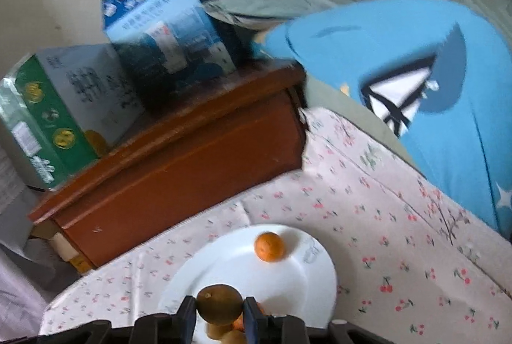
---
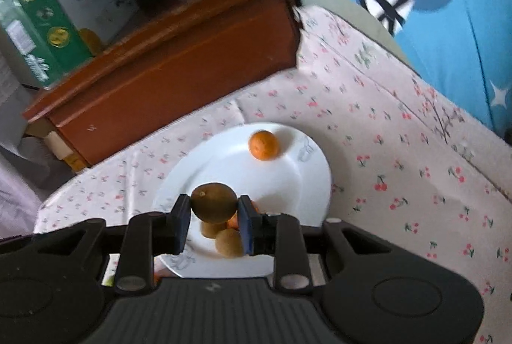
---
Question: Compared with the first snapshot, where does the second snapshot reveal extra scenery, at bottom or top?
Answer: Bottom

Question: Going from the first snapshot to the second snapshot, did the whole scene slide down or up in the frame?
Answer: Up

